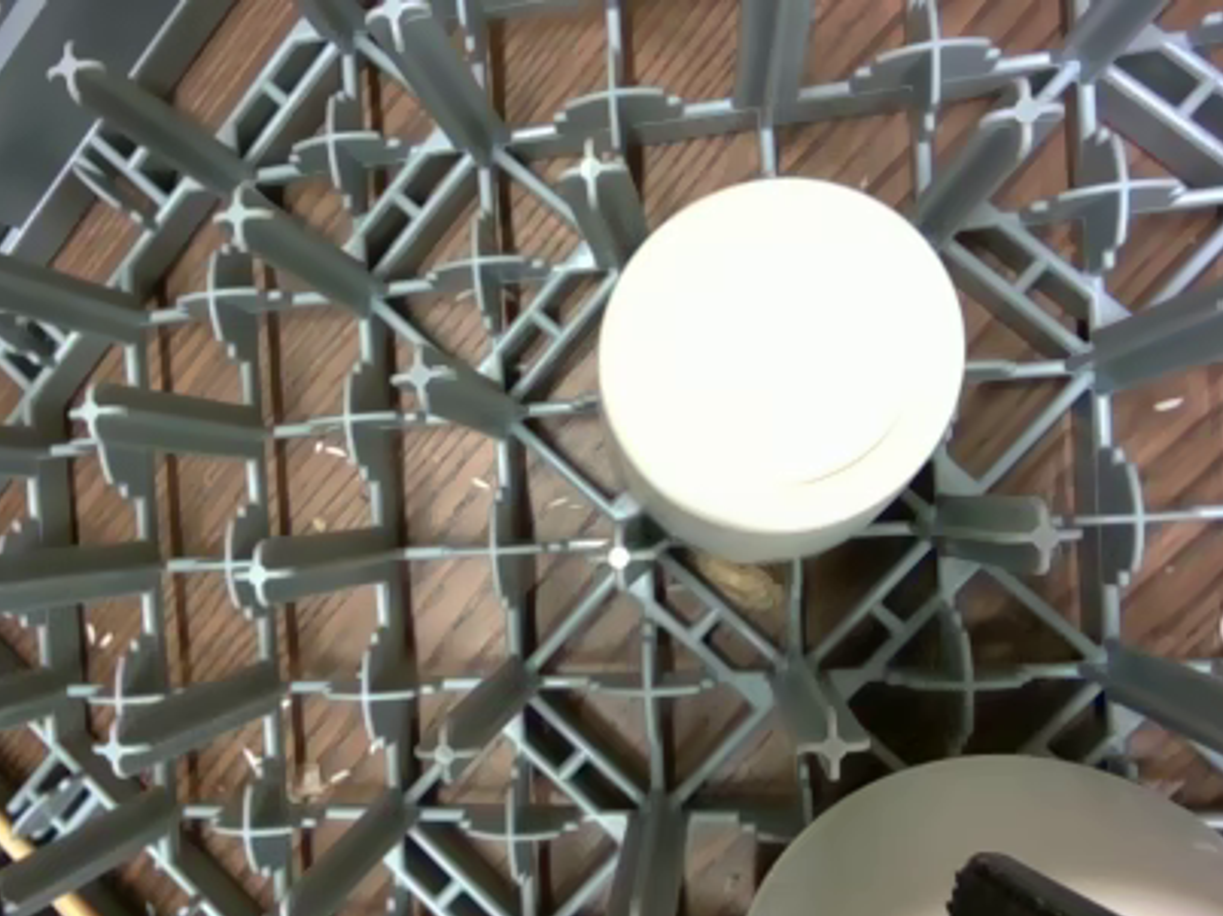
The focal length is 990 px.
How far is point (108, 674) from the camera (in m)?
0.317
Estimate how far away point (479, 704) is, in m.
0.243
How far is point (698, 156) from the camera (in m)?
0.267
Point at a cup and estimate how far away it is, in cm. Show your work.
Location: (777, 366)
Edges: (650, 238), (902, 490)
Size in pixels = √((902 - 650)² + (490 - 238)²) = 356 px
True size ≈ 5.7 cm
Distance from the camera = focal length · true size / size in pixels = 990 · 5.7 / 356 = 15.9 cm
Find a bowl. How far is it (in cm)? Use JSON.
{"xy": [1151, 862], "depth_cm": 17.4}
